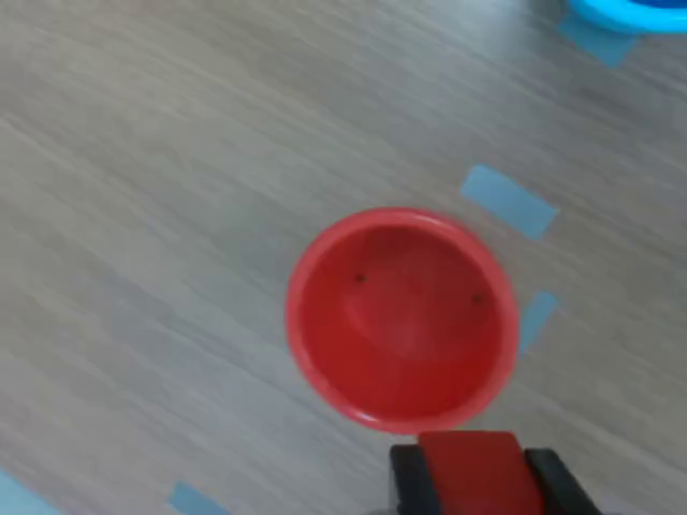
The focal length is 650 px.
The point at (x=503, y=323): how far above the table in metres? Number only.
0.072
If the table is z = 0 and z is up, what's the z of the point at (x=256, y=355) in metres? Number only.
0.000
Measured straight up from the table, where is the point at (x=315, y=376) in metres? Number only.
0.073
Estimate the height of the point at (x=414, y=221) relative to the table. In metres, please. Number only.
0.069
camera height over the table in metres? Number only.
0.324
